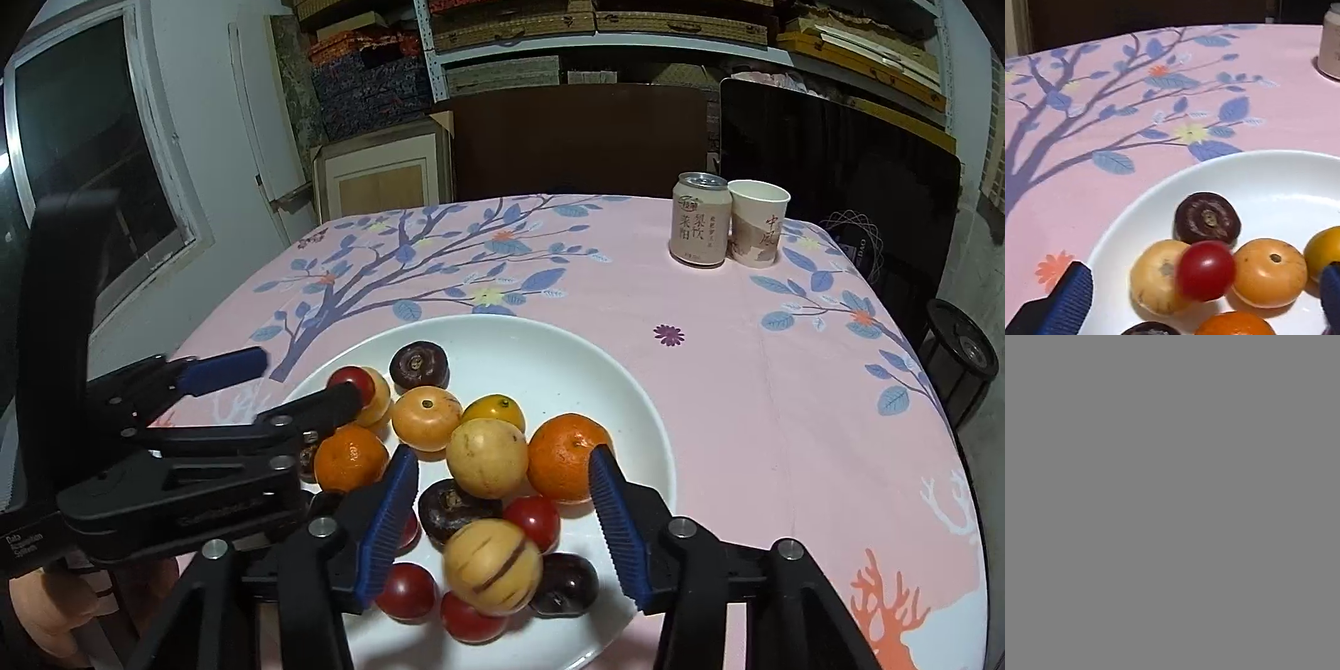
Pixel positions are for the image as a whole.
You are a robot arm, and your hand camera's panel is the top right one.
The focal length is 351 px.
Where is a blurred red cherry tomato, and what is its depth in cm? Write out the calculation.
Location: (1204, 270)
Edges: (1204, 240), (1204, 301)
Size in the image = 301 - 240 = 61 px
Physical size ~ 3.0 cm
Distance from the camera = focal length * physical size / size in the image = 351 * 3.0 / 61 = 17.3 cm
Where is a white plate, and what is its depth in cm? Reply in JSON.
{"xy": [1267, 169], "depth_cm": 24.8}
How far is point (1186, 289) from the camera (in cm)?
16.3
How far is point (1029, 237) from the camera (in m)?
0.23
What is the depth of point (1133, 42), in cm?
47.1
